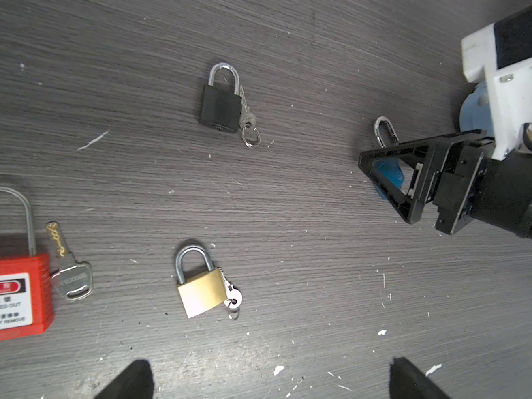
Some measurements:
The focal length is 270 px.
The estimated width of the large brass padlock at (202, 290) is 0.034 m.
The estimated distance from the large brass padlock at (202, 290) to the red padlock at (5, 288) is 0.120 m.
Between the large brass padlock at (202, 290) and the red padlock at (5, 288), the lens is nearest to the red padlock.
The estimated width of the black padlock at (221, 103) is 0.032 m.
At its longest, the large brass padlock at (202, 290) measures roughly 0.052 m.
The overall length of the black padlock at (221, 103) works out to 0.055 m.
